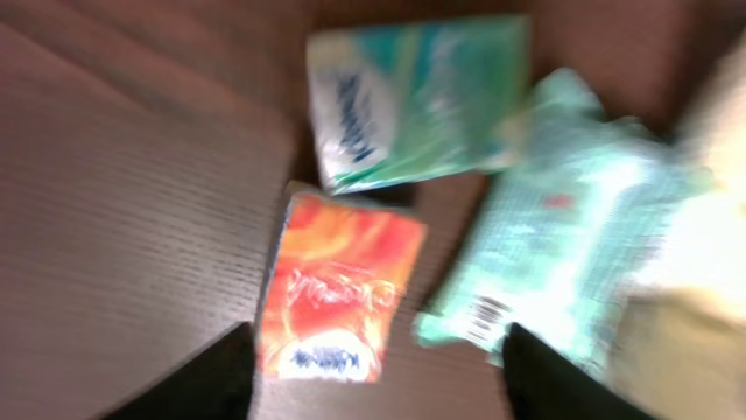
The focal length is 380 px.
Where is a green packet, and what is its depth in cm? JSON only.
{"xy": [578, 208], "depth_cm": 14.5}
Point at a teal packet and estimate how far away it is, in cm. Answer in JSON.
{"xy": [417, 85], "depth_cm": 12.7}
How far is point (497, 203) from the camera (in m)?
0.16
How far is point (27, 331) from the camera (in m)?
0.16
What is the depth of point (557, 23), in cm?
15.7
